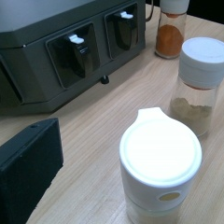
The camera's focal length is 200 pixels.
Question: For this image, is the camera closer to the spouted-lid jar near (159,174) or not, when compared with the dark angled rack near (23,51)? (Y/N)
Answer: Y

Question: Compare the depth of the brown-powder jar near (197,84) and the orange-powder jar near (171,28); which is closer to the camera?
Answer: That's the brown-powder jar.

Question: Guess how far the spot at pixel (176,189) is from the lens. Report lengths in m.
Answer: Roughly 0.146 m.

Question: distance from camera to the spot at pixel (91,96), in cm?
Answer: About 39.9 cm.

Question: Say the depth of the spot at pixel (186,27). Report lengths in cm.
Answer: 58.3 cm.

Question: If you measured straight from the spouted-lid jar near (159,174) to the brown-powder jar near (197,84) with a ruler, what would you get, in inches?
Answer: Looks like 5.5 in.

